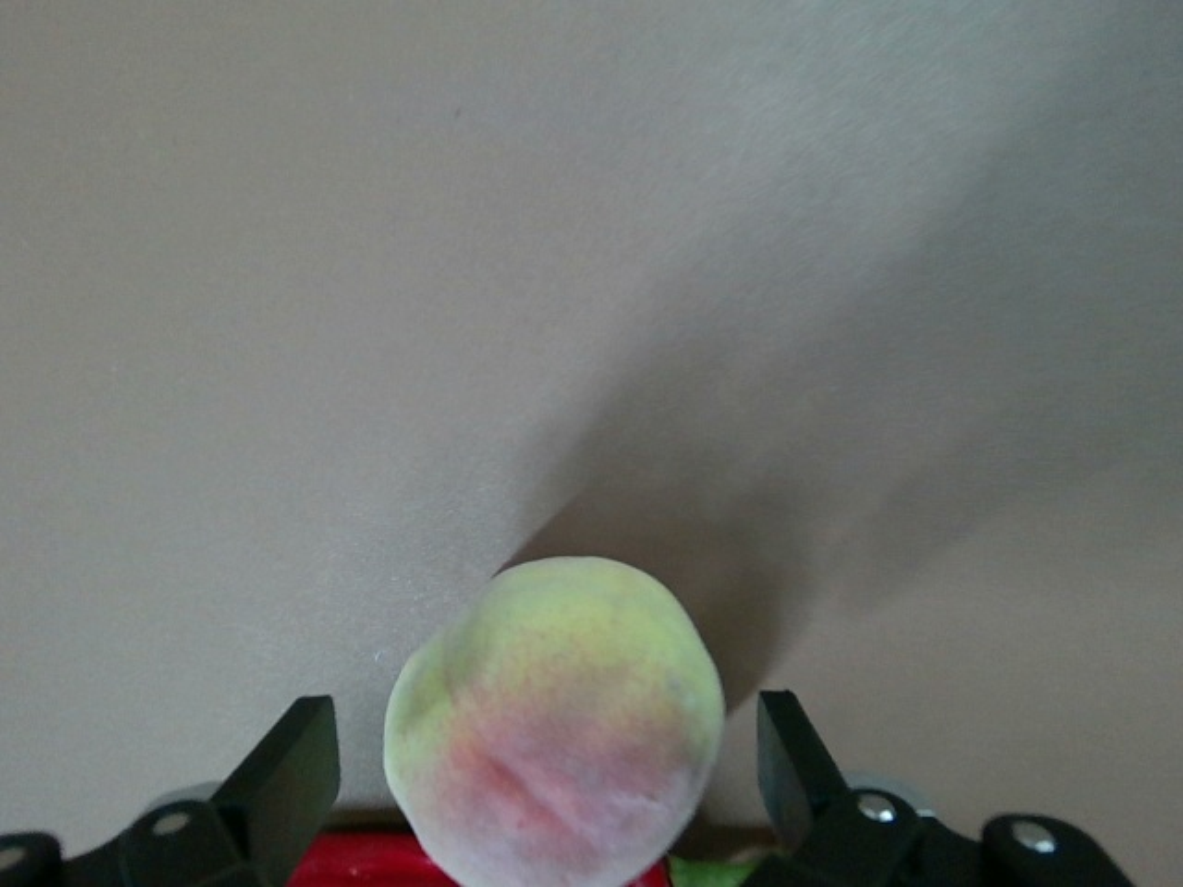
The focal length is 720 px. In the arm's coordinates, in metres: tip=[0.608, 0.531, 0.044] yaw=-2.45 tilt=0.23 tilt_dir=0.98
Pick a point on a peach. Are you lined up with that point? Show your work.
Peach: pixel (551, 723)
Spot straight below the gripper: (548, 706)
Error right in the image ≈ 0.004 m
Error up in the image ≈ 0.003 m
Image right, in the arm's axes = (cos(yaw), sin(yaw)) = (cos(-2.45), sin(-2.45)) = (-0.770, -0.638)
Image up, in the arm's axes = (-sin(yaw), cos(yaw)) = (0.638, -0.770)
Move = error right * image right + error up * image up = 0.004 * (-0.770, -0.638) + 0.003 * (0.638, -0.770) = (-0.001, -0.005) m
Goal = tip + move = (0.608, 0.531) + (-0.001, -0.005) = (0.607, 0.526) m
Length of the move = sqrt((-0.001)^2 + (-0.005)^2) = 0.005 m
Lined up (within 0.02 m)? 0.005 < 0.02, so yes
